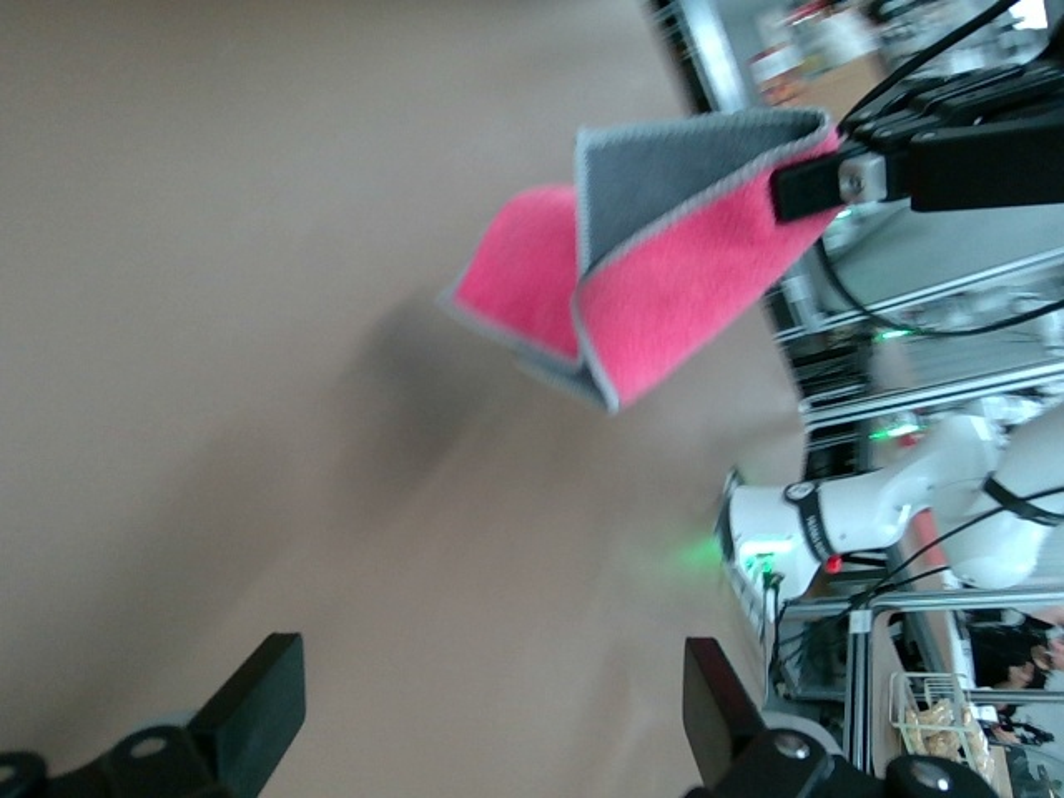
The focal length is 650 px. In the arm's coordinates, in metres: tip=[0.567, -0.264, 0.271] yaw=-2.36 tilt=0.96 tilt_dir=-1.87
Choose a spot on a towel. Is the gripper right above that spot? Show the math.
Towel: pixel (607, 275)
Where the gripper would land: (95, 634)
Gap right in the image ≈ 0.088 m
Gap up in the image ≈ 0.150 m
Image right, in the arm's axes = (cos(yaw), sin(yaw)) = (cos(-2.36), sin(-2.36)) = (-0.710, -0.704)
Image up, in the arm's axes = (-sin(yaw), cos(yaw)) = (0.704, -0.710)
Move = gap right * image right + gap up * image up = 0.088 * (-0.710, -0.704) + 0.150 * (0.704, -0.710) = (0.043, -0.168) m
Goal = tip + move = (0.567, -0.264) + (0.043, -0.168) = (0.610, -0.432) m
Distance to move = sqrt(0.043^2 + (-0.168)^2) = 0.173 m
Lined up (within 0.02 m)? 0.173 >= 0.02, so no
